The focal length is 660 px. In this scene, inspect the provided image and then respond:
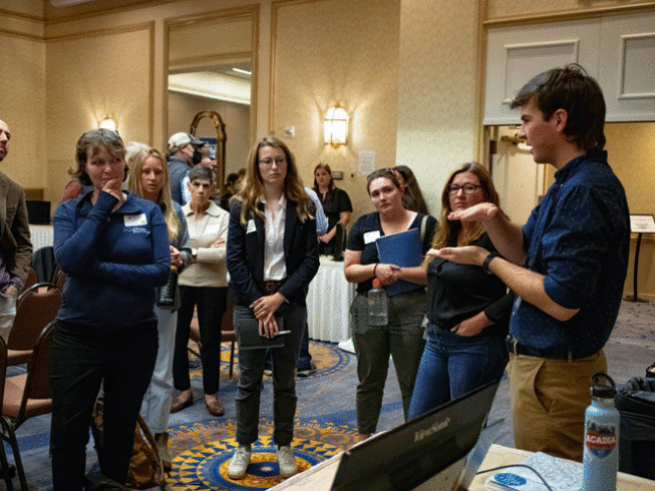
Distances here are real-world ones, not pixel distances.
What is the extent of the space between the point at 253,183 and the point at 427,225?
0.85 metres

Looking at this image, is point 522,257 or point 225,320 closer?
point 522,257

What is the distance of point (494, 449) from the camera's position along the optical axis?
160 centimetres

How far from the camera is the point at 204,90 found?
971cm

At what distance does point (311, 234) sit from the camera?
3.08 m

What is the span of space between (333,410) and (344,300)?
5.56ft

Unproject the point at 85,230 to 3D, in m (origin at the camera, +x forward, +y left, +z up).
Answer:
(2.27, 0.83, 0.05)

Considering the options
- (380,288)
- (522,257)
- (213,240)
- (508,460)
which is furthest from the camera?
(213,240)

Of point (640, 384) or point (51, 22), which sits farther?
point (51, 22)

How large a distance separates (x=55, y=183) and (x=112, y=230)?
9.50 m

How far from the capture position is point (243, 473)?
3035 mm

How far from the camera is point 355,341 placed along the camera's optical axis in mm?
3111

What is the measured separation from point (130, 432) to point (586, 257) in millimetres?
1786

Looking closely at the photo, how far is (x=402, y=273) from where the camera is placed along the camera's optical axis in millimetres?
2985

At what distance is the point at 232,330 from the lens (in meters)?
4.47

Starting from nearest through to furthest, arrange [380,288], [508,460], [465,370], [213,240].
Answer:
1. [508,460]
2. [465,370]
3. [380,288]
4. [213,240]

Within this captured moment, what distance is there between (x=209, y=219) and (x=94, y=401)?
72.2 inches

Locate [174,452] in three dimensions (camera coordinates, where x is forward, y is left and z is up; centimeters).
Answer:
(337, 79, -106)

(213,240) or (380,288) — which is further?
(213,240)

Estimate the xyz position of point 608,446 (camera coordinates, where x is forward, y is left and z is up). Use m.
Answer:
(1.25, -0.53, -0.38)

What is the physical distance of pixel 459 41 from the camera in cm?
623

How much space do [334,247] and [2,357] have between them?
432 centimetres

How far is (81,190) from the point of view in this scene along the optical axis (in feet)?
8.34
